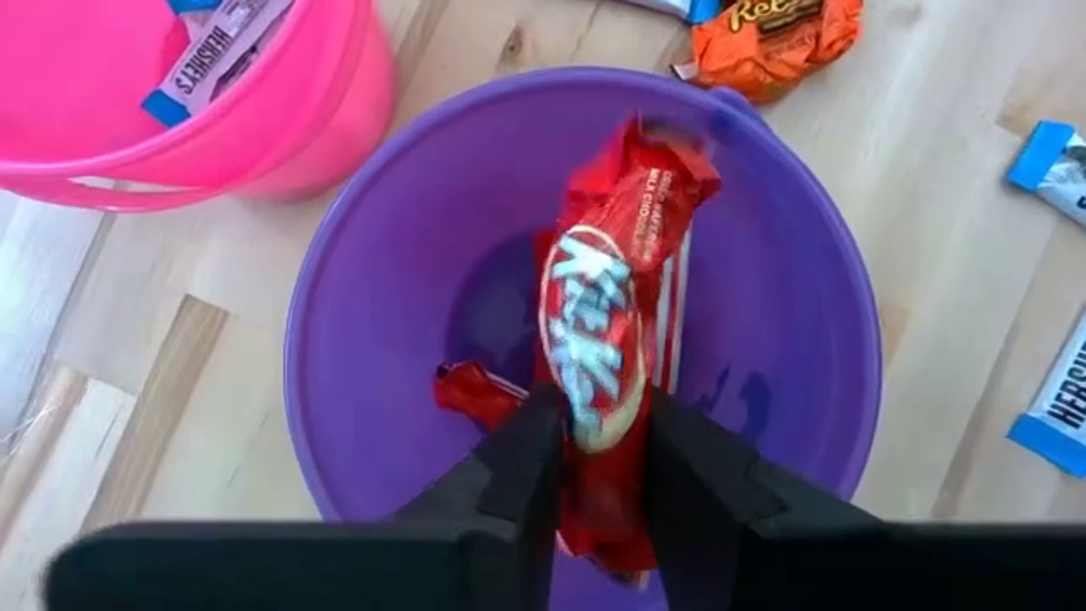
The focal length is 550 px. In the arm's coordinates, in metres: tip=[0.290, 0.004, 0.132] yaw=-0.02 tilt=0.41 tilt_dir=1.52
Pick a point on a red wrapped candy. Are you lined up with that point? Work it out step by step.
Red wrapped candy: at (603, 314)
Where the gripper would land: (598, 406)
Error right in the image ≈ -0.001 m
Error up in the image ≈ 0.017 m
Image right, in the arm's axes = (cos(yaw), sin(yaw)) = (cos(-0.02), sin(-0.02)) = (1.000, -0.020)
Image up, in the arm's axes = (-sin(yaw), cos(yaw)) = (0.020, 1.000)
Move = error right × image right + error up × image up = -0.001 × (1.000, -0.020) + 0.017 × (0.020, 1.000) = (-0.001, 0.017) m
Target = tip + move = (0.290, 0.004) + (-0.001, 0.017) = (0.289, 0.021) m
Distance to move = √((-0.001)² + 0.017²) = 0.017 m
Lined up (within 0.02 m)? 0.017 < 0.02, so yes
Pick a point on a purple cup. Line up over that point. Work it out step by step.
Purple cup: at (348, 255)
Where the gripper would land: (598, 406)
Error right in the image ≈ -0.061 m
Error up in the image ≈ 0.036 m
Image right, in the arm's axes = (cos(yaw), sin(yaw)) = (cos(-0.02), sin(-0.02)) = (1.000, -0.020)
Image up, in the arm's axes = (-sin(yaw), cos(yaw)) = (0.020, 1.000)
Move = error right × image right + error up × image up = -0.061 × (1.000, -0.020) + 0.036 × (0.020, 1.000) = (-0.060, 0.037) m
Target = tip + move = (0.290, 0.004) + (-0.060, 0.037) = (0.230, 0.041) m
Distance to move = √((-0.060)² + 0.037²) = 0.070 m
Lined up already (within 0.02 m)? 0.070 ≥ 0.02, so no
